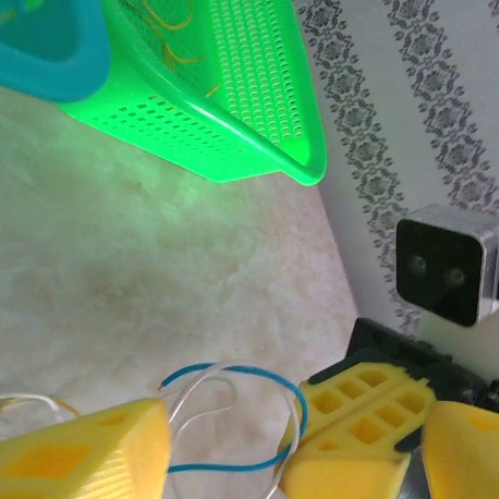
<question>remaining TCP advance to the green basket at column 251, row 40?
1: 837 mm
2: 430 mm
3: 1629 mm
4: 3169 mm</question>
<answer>2</answer>
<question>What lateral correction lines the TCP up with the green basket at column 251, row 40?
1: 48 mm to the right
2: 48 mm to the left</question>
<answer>2</answer>
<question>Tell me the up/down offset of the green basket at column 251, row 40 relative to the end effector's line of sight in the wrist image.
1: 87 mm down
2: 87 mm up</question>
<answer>2</answer>
